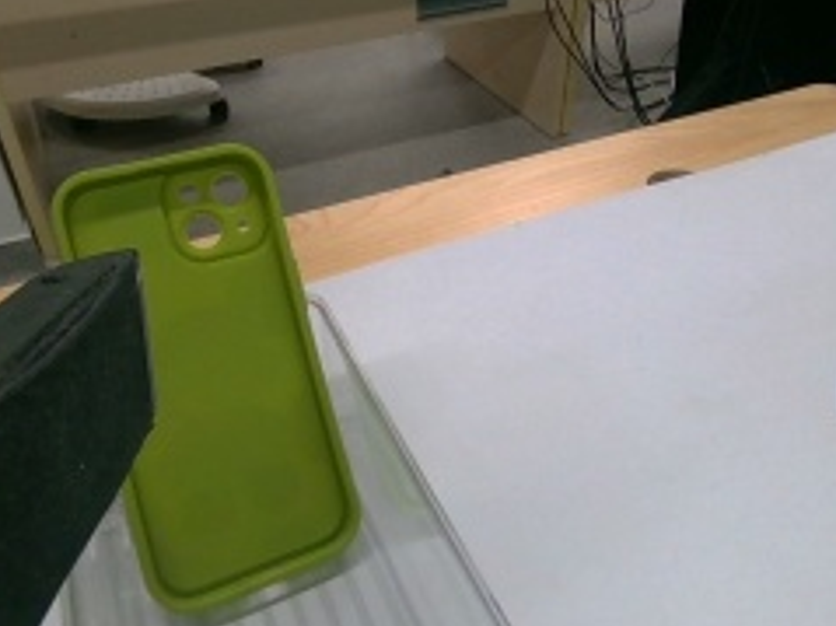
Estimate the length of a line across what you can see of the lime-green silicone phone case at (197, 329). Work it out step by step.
Real span ≈ 15.4 cm
Edges: (156, 162), (262, 586)
Apparent span = sqrt((262 - 156)^2 + (586 - 162)^2) = 437 px
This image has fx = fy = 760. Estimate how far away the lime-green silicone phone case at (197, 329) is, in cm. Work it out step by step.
Depth = focal length * real span / apparent span = 760 * 15.4 / 437 = 26.8 cm
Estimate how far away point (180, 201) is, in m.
0.273
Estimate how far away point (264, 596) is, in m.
0.265
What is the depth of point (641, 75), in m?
1.886
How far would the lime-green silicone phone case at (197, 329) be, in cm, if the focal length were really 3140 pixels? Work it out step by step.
Depth = focal length * real span / apparent span = 3140 * 15.4 / 437 = 110.7 cm
